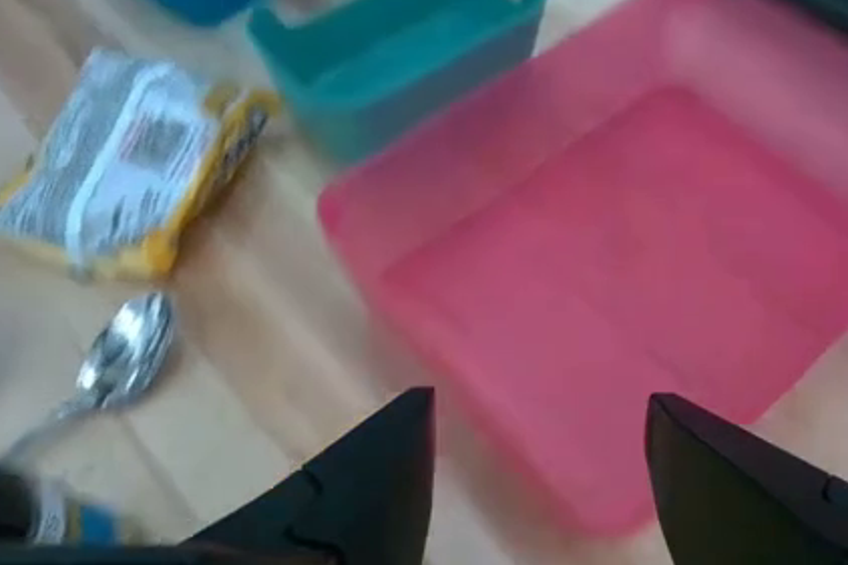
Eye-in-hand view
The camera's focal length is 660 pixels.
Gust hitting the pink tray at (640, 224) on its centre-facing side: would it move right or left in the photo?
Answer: Right
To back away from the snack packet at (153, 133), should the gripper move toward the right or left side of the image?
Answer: Right
